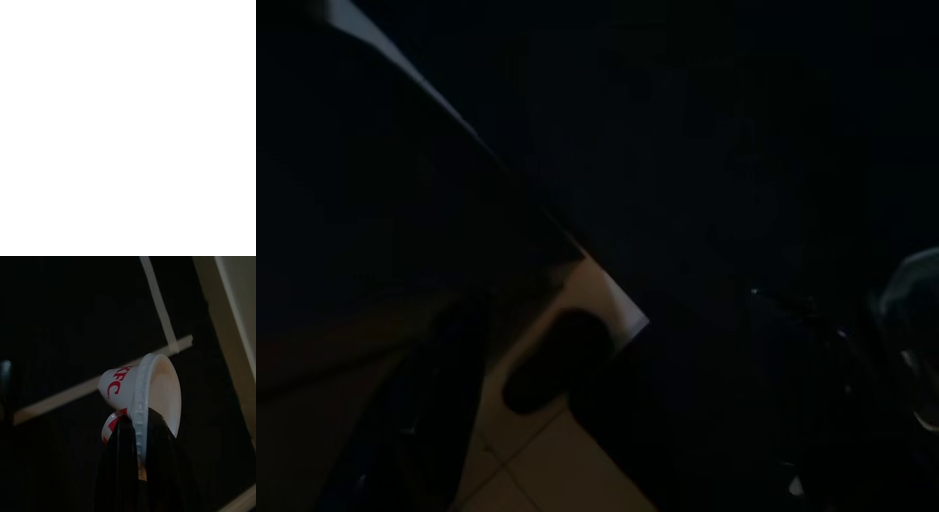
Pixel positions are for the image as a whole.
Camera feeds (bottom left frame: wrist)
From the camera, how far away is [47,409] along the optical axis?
54.5 cm

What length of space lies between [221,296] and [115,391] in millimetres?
624

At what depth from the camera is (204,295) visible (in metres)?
0.662

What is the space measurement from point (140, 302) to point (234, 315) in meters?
0.267

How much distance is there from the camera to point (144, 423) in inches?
3.39

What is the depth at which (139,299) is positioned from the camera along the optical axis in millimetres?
626

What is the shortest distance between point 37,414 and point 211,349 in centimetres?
53.4

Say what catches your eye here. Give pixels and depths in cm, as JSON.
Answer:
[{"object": "white cup", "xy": [143, 392], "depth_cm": 9.3}]

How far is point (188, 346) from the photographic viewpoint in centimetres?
65.4

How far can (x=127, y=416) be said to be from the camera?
0.320 feet

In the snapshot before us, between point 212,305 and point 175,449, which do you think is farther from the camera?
point 212,305

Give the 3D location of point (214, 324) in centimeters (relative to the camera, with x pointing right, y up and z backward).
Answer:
(26.8, 18.4, -68.1)

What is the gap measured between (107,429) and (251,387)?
66.7 centimetres

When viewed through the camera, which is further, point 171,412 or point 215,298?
point 215,298

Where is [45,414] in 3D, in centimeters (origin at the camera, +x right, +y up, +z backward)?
(-20.9, -7.8, -54.3)

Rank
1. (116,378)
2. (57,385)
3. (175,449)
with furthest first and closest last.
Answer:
1. (57,385)
2. (116,378)
3. (175,449)

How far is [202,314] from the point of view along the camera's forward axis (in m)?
0.667

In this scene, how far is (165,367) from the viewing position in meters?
0.143
